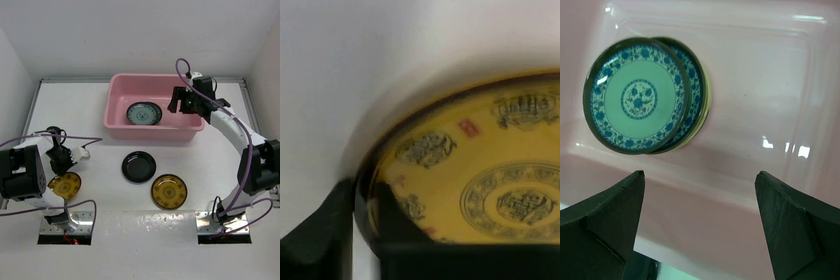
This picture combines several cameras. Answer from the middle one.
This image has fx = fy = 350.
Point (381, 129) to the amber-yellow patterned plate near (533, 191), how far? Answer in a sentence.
The 3D distance between point (381, 129) and the amber-yellow patterned plate near (533, 191) comes to 6.9 centimetres.
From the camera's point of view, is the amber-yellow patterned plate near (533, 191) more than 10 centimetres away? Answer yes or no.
Yes.
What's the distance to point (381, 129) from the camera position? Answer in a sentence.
The z-distance from the camera to point (381, 129) is 12.5 centimetres.
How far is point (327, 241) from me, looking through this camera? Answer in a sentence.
The depth of point (327, 241) is 8.0 centimetres.
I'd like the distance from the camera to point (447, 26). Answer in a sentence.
Point (447, 26) lies at roughly 10.2 centimetres from the camera.
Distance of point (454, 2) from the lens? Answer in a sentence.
The distance between the lens and point (454, 2) is 9.8 centimetres.
